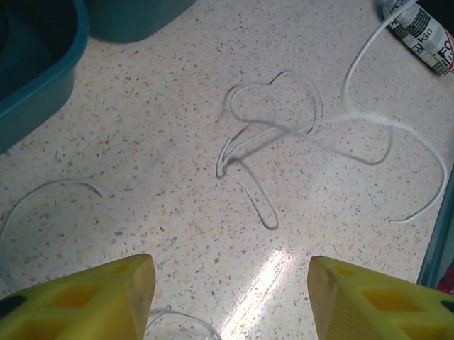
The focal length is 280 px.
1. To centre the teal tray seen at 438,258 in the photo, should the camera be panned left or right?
Right
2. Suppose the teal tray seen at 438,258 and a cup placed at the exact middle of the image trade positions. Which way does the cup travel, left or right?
Right
